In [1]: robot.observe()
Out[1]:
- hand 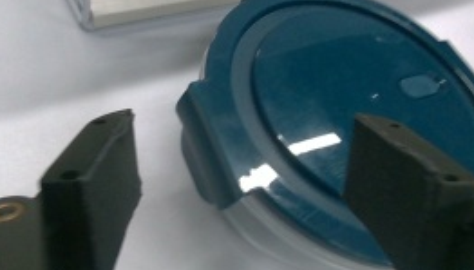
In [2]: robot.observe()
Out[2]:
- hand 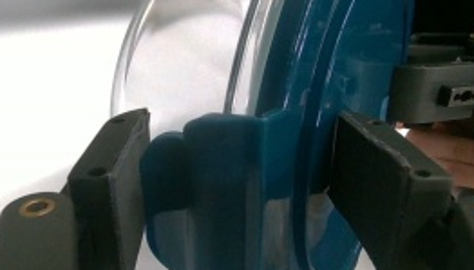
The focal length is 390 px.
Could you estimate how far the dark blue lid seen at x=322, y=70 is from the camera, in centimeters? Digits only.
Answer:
10.0
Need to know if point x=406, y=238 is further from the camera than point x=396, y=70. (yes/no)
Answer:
No.
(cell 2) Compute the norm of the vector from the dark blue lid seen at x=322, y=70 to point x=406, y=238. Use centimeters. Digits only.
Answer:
4.4
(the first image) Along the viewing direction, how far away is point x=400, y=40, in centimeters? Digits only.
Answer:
20.7
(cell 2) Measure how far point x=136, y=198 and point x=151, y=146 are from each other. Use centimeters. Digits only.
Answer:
1.4
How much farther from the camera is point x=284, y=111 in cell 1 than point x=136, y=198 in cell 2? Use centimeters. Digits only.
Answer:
6.4
